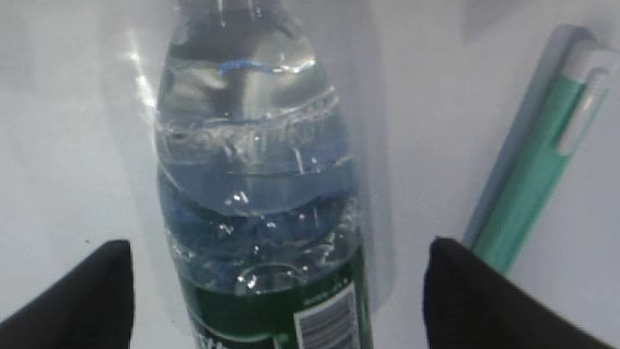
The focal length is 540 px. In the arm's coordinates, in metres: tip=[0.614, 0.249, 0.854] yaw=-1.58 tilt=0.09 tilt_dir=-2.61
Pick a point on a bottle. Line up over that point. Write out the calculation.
Bottle: at (259, 193)
Going straight down, the gripper lands at: (274, 209)
Gap right in the image ≈ -0.003 m
Gap up in the image ≈ 0.003 m
Image right, in the arm's axes = (cos(yaw), sin(yaw)) = (cos(-1.58), sin(-1.58)) = (-0.009, -1.000)
Image up, in the arm's axes = (-sin(yaw), cos(yaw)) = (1.000, -0.009)
Move = gap right · image right + gap up · image up = -0.003 · (-0.009, -1.000) + 0.003 · (1.000, -0.009) = (0.003, 0.003) m
New position = tip + move = (0.614, 0.249) + (0.003, 0.003) = (0.617, 0.252) m
Distance to move = √(0.003² + 0.003²) = 0.004 m
Lined up before the move (within 0.02 m)? 0.004 < 0.02, so yes
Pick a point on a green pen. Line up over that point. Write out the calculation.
Green pen: at (577, 91)
Going straight down, the gripper lands at: (274, 209)
Gap right in the image ≈ 0.102 m
Gap up in the image ≈ 0.018 m
Image right, in the arm's axes = (cos(yaw), sin(yaw)) = (cos(-1.58), sin(-1.58)) = (-0.009, -1.000)
Image up, in the arm's axes = (-sin(yaw), cos(yaw)) = (1.000, -0.009)
Move = gap right · image right + gap up · image up = 0.102 · (-0.009, -1.000) + 0.018 · (1.000, -0.009) = (0.017, -0.102) m
New position = tip + move = (0.614, 0.249) + (0.017, -0.102) = (0.631, 0.147) m
Distance to move = √(0.017² + (-0.102)²) = 0.103 m
Lined up before the move (within 0.02 m)? 0.103 ≥ 0.02, so no
